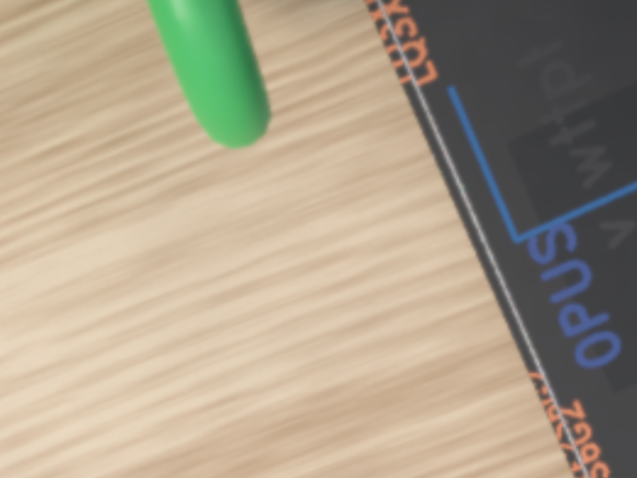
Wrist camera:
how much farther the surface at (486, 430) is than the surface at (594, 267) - 3.0 centimeters
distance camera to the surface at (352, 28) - 21.4 centimeters
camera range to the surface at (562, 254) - 19.6 centimeters
